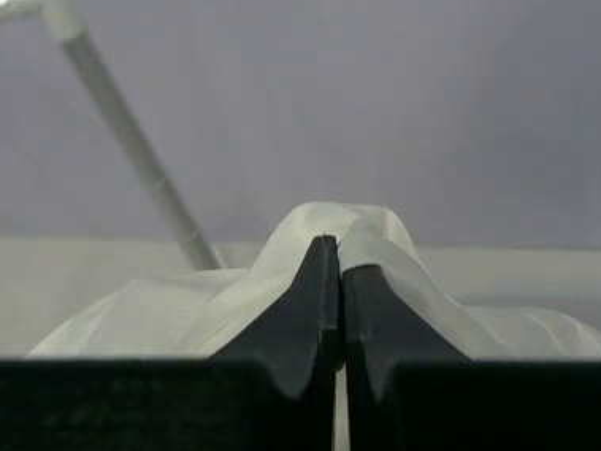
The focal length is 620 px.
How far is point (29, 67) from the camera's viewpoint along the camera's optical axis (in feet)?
2.34

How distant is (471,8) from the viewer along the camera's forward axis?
1.804ft

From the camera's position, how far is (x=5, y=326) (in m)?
0.90

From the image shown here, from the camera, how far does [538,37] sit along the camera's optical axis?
0.56 meters

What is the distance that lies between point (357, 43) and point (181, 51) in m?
0.19

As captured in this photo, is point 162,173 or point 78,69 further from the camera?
point 162,173

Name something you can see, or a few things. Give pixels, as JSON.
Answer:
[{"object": "shirt", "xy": [153, 316]}]

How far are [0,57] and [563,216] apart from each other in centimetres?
68.8

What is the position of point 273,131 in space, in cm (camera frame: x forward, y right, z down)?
(72.0, -3.1, -11.0)

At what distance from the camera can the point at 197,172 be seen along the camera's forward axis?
80.6 cm

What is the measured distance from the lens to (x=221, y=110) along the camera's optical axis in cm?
71.0

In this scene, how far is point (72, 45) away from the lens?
0.42 meters

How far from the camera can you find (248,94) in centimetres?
68.5

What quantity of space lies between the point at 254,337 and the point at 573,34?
0.56 m

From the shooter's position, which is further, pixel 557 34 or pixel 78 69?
pixel 557 34

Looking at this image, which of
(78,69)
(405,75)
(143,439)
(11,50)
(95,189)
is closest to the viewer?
(143,439)

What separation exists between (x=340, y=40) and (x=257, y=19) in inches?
3.31

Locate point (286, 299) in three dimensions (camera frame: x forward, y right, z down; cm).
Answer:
(10.8, -0.2, 1.2)
